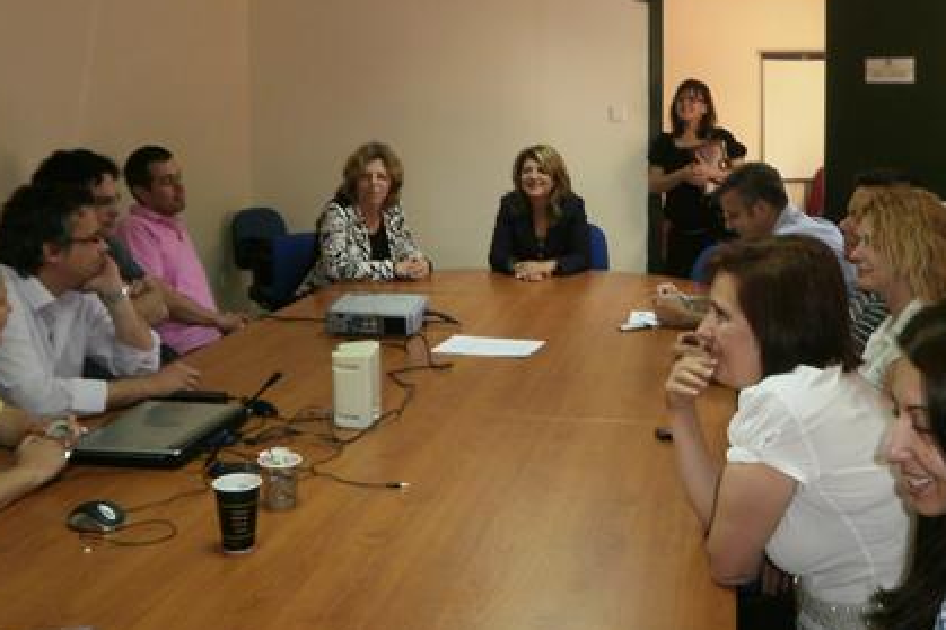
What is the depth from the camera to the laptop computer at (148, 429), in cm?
241.8
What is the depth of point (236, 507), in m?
1.852
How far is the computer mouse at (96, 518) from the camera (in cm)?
201.0
